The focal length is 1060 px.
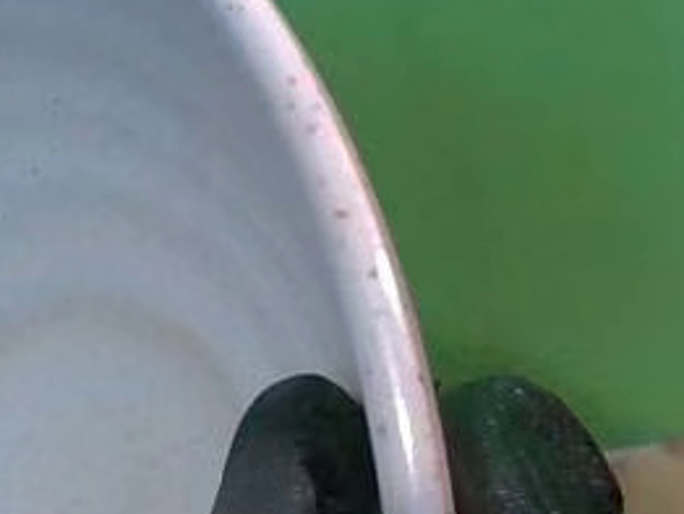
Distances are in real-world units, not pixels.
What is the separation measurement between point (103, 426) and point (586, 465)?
0.074 metres

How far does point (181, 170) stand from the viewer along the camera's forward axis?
0.374 ft

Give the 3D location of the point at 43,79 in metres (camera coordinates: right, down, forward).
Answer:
(-0.034, -0.020, 0.123)

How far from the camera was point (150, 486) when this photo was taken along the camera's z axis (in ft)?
0.411

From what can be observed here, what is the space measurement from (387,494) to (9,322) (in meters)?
0.084

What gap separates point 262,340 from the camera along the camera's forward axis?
0.366ft

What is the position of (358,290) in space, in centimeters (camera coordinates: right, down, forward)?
(0.1, 0.2, 7.1)

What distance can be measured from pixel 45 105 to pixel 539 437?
76mm

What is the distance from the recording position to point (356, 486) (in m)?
0.072

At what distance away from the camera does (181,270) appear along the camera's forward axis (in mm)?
120

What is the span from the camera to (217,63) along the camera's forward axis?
0.268 feet

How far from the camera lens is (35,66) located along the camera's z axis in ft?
0.400

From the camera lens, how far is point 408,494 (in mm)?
67

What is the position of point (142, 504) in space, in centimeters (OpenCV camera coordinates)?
(-2.4, 3.0, 12.6)

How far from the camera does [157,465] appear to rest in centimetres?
12.5

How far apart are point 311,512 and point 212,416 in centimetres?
5.3
